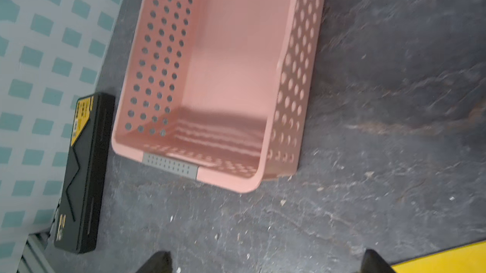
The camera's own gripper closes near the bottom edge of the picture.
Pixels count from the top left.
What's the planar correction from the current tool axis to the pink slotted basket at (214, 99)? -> Left by 63 millimeters, down by 39 millimeters
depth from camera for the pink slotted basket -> 338 millimeters
